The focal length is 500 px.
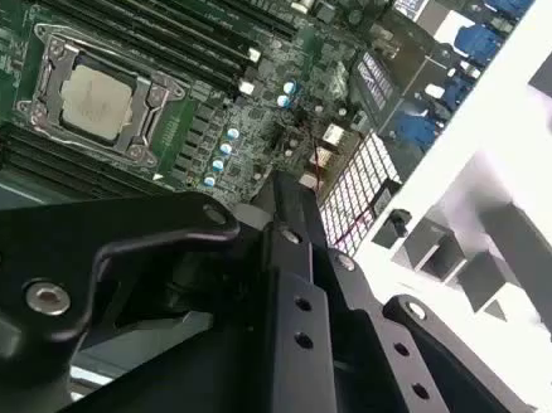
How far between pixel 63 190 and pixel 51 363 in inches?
13.05

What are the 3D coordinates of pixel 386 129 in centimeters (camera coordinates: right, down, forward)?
(5.1, -3.6, 23.7)

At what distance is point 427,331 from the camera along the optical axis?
0.11 metres

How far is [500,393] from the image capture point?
10.2cm

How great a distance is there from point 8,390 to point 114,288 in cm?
3.1

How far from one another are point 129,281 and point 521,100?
0.34 metres

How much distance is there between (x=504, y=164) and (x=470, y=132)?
8.26 inches

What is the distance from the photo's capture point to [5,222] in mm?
81

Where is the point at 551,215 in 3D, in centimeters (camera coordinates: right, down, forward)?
(21.6, 0.8, 40.0)

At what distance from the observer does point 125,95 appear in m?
0.33

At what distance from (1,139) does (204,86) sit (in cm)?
14.8

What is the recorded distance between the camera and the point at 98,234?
9.0 centimetres

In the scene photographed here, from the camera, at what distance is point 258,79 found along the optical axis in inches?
13.14

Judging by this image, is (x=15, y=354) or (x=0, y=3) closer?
(x=15, y=354)

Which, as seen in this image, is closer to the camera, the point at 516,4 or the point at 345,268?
the point at 345,268

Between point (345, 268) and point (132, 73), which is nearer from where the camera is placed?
point (345, 268)

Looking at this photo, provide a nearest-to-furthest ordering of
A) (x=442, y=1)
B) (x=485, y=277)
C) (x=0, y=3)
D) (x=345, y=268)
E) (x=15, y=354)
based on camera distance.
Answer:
(x=15, y=354), (x=345, y=268), (x=442, y=1), (x=0, y=3), (x=485, y=277)

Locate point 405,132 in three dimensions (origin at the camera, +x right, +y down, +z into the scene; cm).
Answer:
(5.7, -3.3, 22.7)

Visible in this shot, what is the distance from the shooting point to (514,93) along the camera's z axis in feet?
0.61

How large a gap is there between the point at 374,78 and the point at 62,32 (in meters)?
0.20

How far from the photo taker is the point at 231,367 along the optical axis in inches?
3.26

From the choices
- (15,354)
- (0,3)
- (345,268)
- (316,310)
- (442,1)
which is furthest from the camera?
(0,3)

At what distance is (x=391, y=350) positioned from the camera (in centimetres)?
9.3
